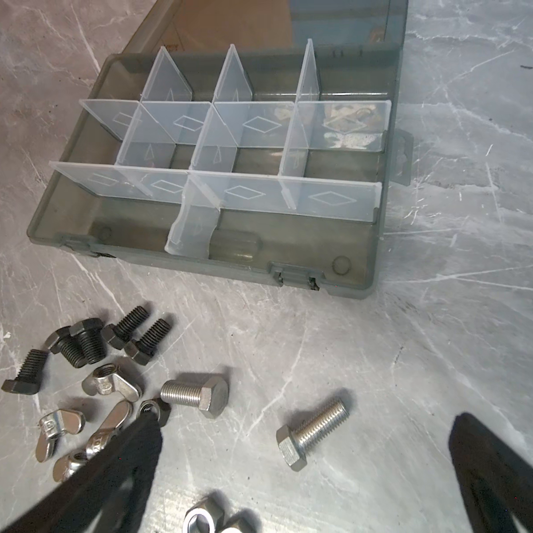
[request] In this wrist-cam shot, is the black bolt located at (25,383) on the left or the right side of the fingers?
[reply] left
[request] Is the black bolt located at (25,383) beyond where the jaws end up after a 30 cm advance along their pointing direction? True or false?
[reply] false
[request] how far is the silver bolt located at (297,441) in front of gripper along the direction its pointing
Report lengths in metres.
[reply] 0.065 m
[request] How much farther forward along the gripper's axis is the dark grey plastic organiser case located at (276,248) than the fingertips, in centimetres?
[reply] 17.5 cm
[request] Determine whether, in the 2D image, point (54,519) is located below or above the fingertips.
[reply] below
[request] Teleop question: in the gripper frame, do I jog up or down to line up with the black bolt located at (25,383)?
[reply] down
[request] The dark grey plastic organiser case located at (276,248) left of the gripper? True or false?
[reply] true
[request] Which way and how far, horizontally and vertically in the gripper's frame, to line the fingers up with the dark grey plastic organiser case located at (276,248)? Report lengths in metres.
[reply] left by 0.021 m, then down by 0.023 m
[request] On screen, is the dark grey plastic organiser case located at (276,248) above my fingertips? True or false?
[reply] true
